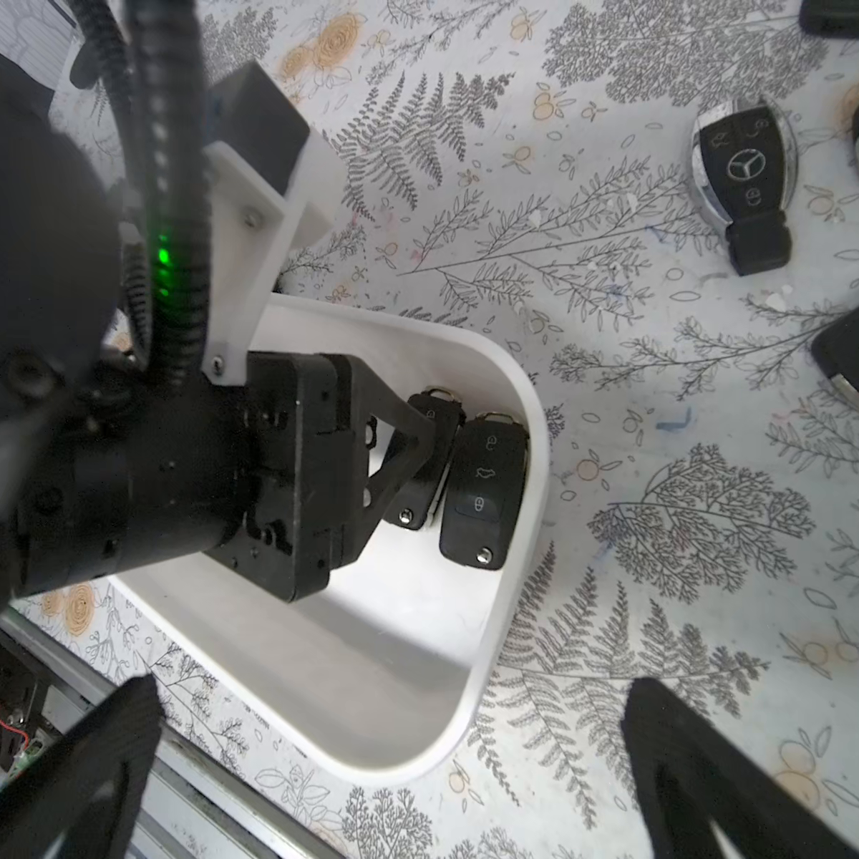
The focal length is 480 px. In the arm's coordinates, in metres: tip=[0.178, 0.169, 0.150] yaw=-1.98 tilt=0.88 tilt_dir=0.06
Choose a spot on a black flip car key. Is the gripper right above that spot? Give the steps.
Black flip car key: at (743, 159)
Going straight down, the gripper lands at: (545, 640)
Error right in the image ≈ 0.100 m
Error up in the image ≈ 0.180 m
Image right, in the arm's axes = (cos(yaw), sin(yaw)) = (cos(-1.98), sin(-1.98)) = (-0.398, -0.917)
Image up, in the arm's axes = (-sin(yaw), cos(yaw)) = (0.917, -0.398)
Move = error right × image right + error up × image up = 0.100 × (-0.398, -0.917) + 0.180 × (0.917, -0.398) = (0.125, -0.163) m
Target = tip + move = (0.178, 0.169) + (0.125, -0.163) = (0.303, 0.006) m
Distance to move = √(0.125² + (-0.163)²) = 0.205 m
Lined up (within 0.02 m)? 0.205 ≥ 0.02, so no
